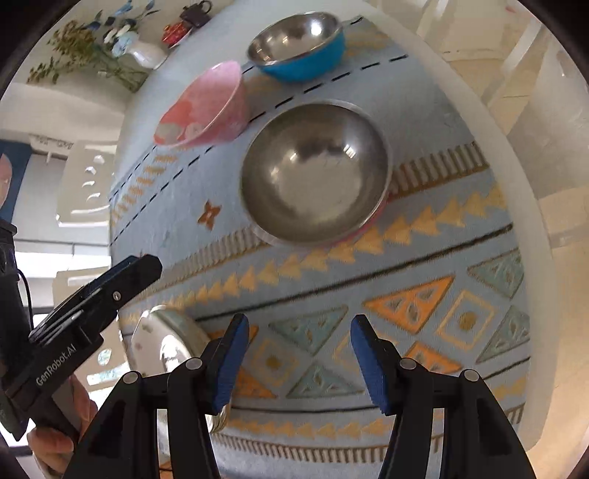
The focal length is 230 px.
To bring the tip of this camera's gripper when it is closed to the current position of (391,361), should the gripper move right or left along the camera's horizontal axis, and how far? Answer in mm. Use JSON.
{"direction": "right", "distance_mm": 35}

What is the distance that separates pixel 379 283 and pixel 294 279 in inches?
3.21

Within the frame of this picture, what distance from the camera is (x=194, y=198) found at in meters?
0.290

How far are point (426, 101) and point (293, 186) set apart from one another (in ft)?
0.572

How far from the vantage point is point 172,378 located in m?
0.064

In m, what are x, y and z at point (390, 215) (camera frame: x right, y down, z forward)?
(0.082, -0.040, 0.186)

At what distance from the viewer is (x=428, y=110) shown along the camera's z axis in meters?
0.166

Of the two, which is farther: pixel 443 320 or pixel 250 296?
pixel 250 296

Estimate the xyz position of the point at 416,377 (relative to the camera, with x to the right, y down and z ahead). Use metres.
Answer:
(0.042, 0.041, 0.065)

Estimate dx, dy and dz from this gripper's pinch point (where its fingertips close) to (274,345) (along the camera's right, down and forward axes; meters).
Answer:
(-0.025, 0.054, 0.101)

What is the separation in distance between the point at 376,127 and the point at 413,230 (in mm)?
93

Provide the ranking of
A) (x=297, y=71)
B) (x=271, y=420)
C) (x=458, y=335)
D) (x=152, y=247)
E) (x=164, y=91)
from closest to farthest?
1. (x=458, y=335)
2. (x=297, y=71)
3. (x=271, y=420)
4. (x=152, y=247)
5. (x=164, y=91)

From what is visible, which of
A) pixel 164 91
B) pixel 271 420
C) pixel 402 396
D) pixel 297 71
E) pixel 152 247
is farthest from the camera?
pixel 164 91

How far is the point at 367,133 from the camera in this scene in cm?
13.8

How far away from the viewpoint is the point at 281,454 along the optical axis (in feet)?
0.735

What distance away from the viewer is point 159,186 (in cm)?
33.6

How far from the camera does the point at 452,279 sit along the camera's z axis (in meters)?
0.162

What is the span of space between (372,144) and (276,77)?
0.570 ft

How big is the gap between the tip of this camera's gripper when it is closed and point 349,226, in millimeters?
68

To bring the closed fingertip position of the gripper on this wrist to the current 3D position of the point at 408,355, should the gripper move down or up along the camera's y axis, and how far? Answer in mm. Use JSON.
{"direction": "down", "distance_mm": 48}

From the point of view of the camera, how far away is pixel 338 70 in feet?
0.675

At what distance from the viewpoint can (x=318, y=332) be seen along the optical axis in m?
0.211

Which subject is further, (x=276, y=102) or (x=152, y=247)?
(x=152, y=247)

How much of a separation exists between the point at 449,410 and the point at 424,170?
19.0 cm

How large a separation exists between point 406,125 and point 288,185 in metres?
0.136

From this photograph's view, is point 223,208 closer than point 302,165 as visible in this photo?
No

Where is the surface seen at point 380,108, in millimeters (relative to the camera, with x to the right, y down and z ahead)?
(87, -160, 187)
